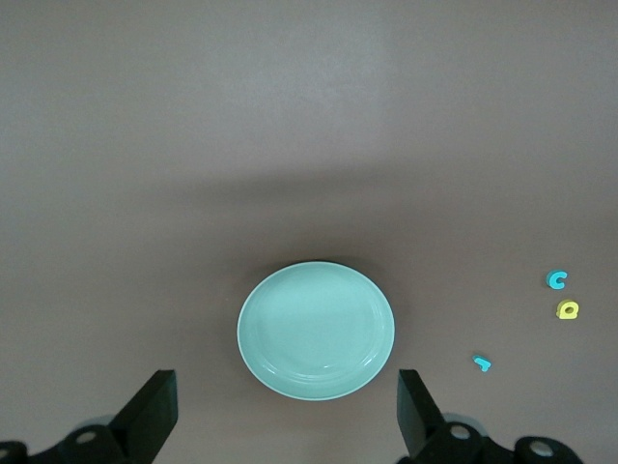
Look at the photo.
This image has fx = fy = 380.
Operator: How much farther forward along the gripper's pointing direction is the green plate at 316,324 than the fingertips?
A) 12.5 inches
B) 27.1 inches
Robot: A
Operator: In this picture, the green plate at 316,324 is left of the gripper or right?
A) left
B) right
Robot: B
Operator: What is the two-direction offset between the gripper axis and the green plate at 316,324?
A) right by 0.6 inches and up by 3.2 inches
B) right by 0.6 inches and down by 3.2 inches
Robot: B
